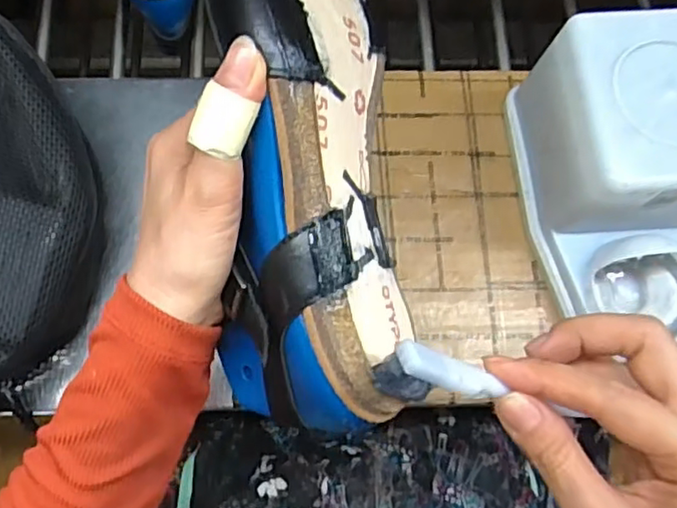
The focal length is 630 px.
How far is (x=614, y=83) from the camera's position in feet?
1.148

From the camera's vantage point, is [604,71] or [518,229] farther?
[518,229]

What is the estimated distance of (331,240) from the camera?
24.0 centimetres

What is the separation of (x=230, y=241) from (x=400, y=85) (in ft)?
0.846

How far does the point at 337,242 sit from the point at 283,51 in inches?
2.92

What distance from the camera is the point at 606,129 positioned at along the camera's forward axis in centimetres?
34.2

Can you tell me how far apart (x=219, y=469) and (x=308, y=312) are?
10.06 inches

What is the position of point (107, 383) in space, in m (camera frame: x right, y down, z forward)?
(-0.094, 0.053, 0.249)

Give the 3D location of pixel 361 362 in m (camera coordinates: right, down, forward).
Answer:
(0.008, 0.040, 0.238)

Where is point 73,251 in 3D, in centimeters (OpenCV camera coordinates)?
(-14.7, -0.1, 33.6)

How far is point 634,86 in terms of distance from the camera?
0.352 meters

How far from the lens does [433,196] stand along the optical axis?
0.434 m

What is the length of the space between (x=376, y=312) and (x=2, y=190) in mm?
222

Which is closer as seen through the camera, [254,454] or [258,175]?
[258,175]

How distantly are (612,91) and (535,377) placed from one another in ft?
0.614

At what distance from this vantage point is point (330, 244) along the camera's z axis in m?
0.239

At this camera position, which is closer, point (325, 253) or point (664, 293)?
point (325, 253)

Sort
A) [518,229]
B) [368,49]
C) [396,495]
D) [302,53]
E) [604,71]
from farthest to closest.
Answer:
[518,229]
[396,495]
[604,71]
[368,49]
[302,53]

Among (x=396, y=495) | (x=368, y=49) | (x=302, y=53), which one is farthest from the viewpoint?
(x=396, y=495)

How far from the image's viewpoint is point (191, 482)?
1.405 feet

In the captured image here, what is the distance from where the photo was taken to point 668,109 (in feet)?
1.149

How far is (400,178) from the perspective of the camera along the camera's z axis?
436 millimetres
